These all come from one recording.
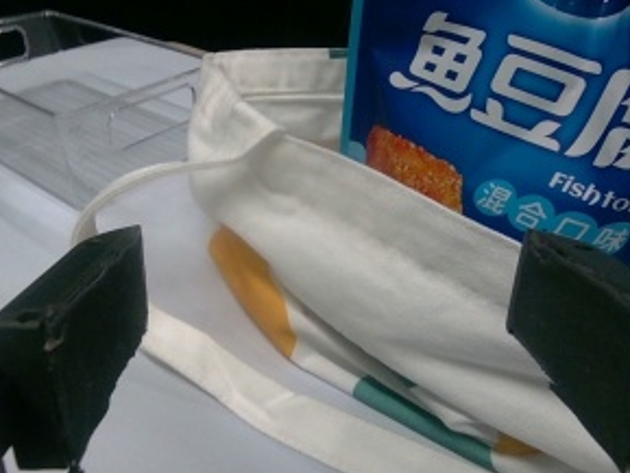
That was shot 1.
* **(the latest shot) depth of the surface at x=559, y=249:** 8.6 cm.
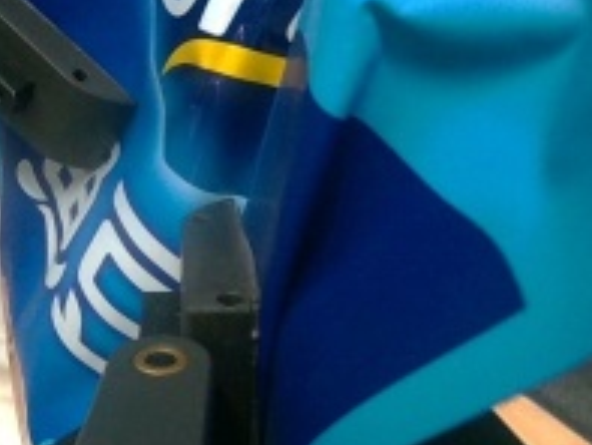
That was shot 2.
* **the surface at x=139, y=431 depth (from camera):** 5.9 cm.
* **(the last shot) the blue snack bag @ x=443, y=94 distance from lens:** 5.6 cm.
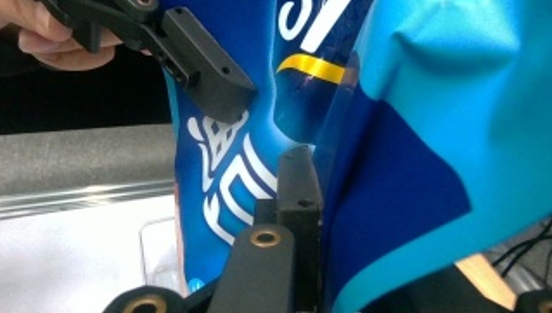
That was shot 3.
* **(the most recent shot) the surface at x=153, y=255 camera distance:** 41.0 cm.
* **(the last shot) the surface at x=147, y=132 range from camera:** 154.3 cm.
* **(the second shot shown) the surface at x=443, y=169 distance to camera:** 5.6 cm.
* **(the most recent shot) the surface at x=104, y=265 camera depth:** 39.6 cm.
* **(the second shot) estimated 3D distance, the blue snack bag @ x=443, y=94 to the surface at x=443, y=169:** 0.6 cm.
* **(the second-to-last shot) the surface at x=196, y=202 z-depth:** 10.3 cm.
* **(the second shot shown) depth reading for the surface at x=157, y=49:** 10.8 cm.
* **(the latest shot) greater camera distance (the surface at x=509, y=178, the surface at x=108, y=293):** The surface at x=108, y=293.
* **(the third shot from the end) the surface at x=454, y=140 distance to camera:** 21.0 cm.
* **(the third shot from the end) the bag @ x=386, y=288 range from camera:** 18.5 cm.
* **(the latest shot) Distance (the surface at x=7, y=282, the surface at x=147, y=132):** 122.3 cm.
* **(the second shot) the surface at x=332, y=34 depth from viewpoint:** 6.2 cm.
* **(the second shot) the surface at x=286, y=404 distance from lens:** 7.4 cm.
